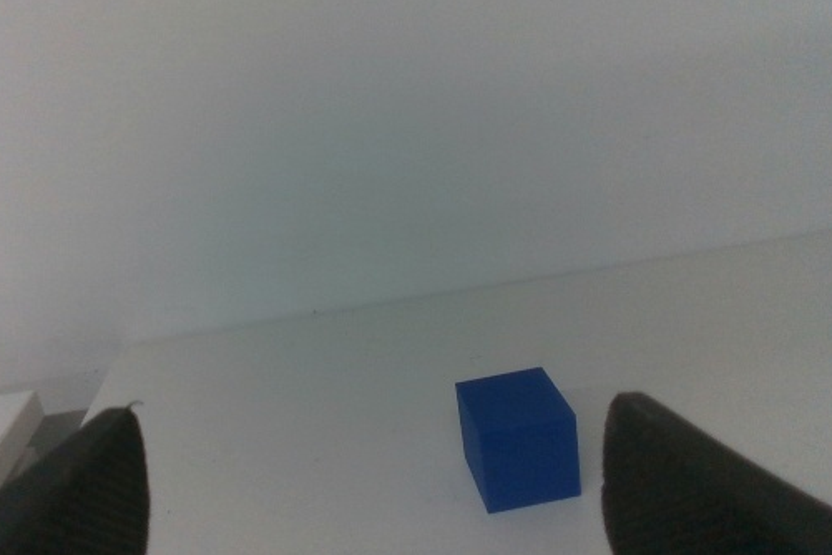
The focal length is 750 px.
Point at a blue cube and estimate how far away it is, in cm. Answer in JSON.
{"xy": [520, 439], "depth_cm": 37.5}
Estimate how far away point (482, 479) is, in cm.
39.3
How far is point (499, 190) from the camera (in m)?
0.619
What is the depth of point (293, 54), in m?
0.573
